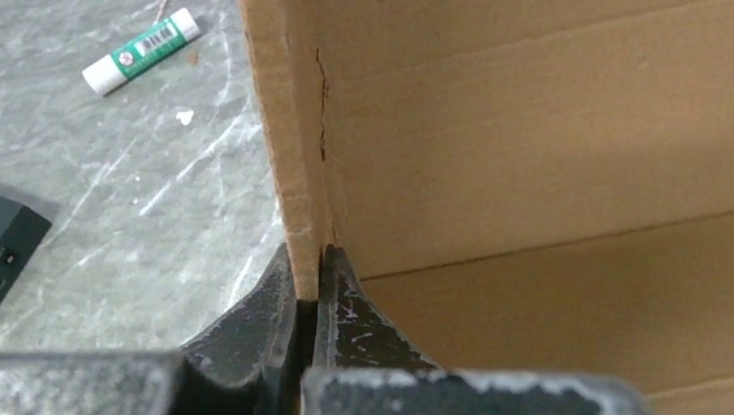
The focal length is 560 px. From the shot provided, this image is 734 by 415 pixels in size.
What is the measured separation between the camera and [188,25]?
367mm

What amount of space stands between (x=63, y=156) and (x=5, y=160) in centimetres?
4.6

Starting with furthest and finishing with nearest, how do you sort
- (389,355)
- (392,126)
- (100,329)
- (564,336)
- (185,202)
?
(185,202), (100,329), (564,336), (392,126), (389,355)

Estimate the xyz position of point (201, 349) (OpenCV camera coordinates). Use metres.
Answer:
(-0.024, 0.020, 0.079)

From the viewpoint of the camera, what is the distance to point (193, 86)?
14.11 inches

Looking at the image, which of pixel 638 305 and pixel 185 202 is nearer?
pixel 638 305

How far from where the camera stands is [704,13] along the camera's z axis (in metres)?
0.160

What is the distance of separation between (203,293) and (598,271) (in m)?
0.189

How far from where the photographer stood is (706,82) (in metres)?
0.175

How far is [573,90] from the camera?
16.9 centimetres

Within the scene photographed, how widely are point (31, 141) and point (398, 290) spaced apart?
29.8cm

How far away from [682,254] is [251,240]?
0.647ft

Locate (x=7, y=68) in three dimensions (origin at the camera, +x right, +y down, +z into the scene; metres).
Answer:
(-0.272, -0.105, 0.407)

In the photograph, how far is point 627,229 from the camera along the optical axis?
0.680ft

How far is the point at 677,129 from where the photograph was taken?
18.3cm

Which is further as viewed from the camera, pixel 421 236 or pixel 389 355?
pixel 421 236

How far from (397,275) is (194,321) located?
130 millimetres

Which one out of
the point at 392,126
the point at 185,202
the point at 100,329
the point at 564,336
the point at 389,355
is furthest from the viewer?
the point at 185,202

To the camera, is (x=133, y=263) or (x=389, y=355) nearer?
(x=389, y=355)

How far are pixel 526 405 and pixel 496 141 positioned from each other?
14.9 cm

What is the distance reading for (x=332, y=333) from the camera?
8.8 centimetres

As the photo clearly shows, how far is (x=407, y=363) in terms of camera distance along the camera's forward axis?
0.078 meters

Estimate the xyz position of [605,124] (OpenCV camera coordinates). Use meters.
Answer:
(0.075, -0.026, 0.178)
